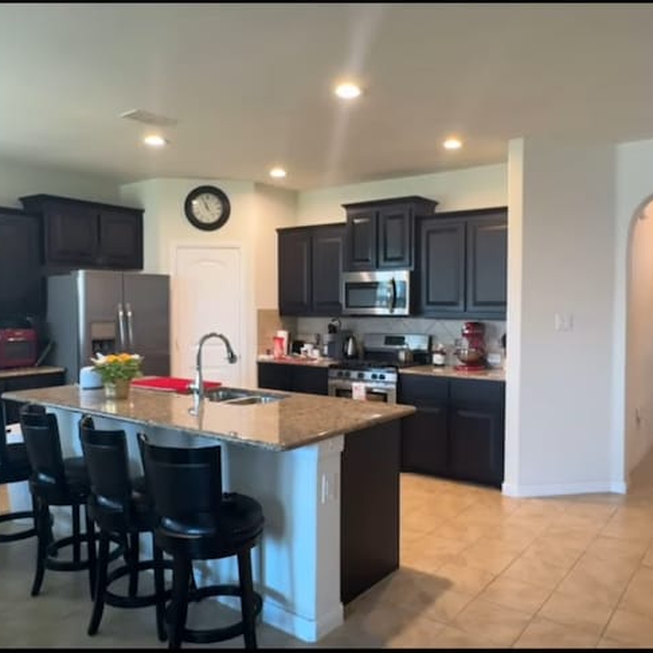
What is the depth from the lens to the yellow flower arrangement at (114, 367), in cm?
341.8
